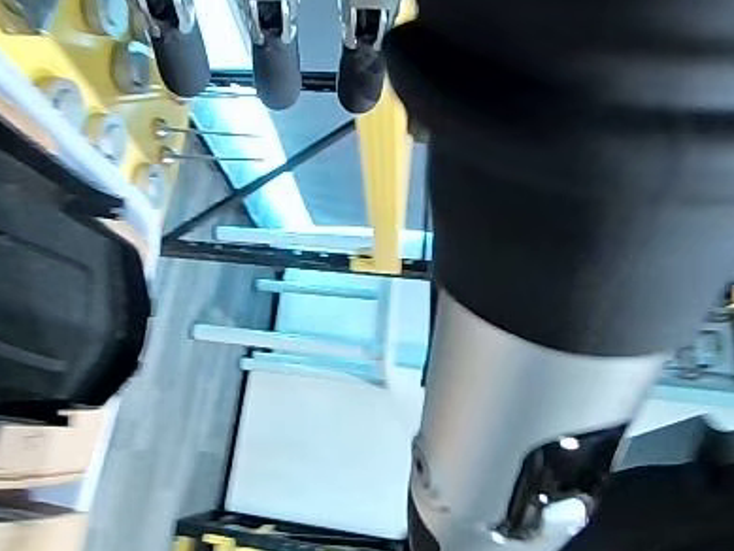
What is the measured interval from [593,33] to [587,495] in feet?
0.27

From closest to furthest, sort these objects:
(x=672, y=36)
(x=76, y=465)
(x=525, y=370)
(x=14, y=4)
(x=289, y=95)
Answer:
1. (x=672, y=36)
2. (x=525, y=370)
3. (x=289, y=95)
4. (x=76, y=465)
5. (x=14, y=4)

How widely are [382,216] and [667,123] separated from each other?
756 mm

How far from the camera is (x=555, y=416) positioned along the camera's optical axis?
87 mm

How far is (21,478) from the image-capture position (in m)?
0.35

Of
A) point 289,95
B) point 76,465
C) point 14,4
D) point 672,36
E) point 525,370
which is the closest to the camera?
point 672,36

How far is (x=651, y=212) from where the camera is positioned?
0.200ft

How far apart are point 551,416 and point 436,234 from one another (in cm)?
3.3

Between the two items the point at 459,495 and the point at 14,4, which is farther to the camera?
the point at 14,4

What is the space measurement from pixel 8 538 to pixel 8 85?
256mm

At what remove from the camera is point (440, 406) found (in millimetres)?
100

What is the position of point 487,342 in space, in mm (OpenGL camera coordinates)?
(17, -9, -82)

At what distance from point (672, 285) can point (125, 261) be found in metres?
0.39

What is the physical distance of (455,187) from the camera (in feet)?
0.23

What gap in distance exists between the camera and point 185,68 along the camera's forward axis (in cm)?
16.3

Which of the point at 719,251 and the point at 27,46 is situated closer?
the point at 719,251

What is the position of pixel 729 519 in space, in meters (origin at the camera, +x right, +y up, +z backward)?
(0.107, -0.072, -0.177)

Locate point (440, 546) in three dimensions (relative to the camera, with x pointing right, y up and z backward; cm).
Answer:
(1.5, -5.5, -12.0)

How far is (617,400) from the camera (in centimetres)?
8.5

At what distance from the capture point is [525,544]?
0.364 feet

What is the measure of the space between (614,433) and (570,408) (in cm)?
1.2

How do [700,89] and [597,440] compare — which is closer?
[700,89]

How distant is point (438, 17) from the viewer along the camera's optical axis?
61mm
